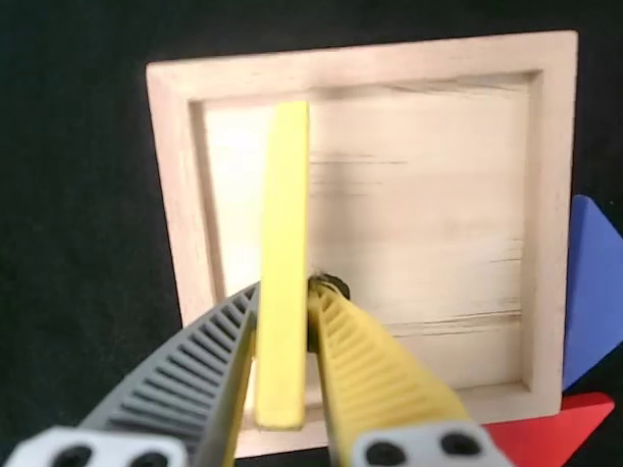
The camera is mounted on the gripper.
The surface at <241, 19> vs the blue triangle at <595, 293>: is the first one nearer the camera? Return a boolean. True
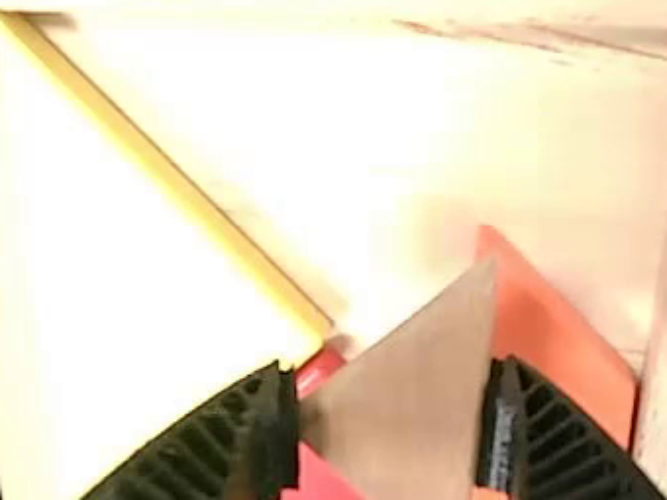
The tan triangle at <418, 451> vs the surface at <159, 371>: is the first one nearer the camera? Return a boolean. True
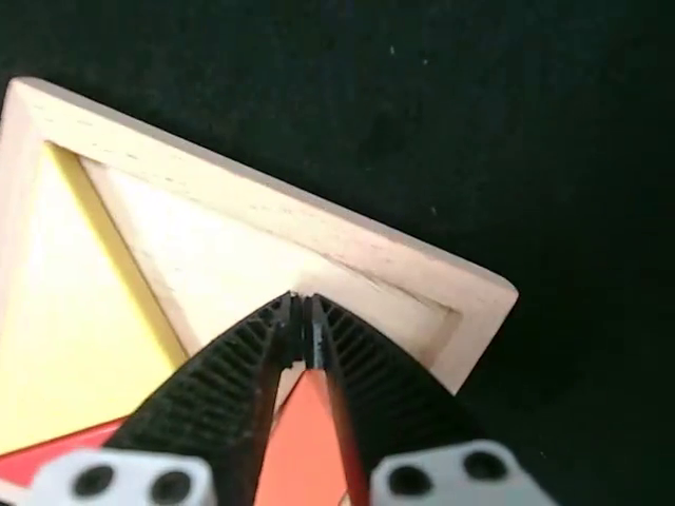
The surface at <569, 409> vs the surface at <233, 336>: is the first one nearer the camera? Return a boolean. False
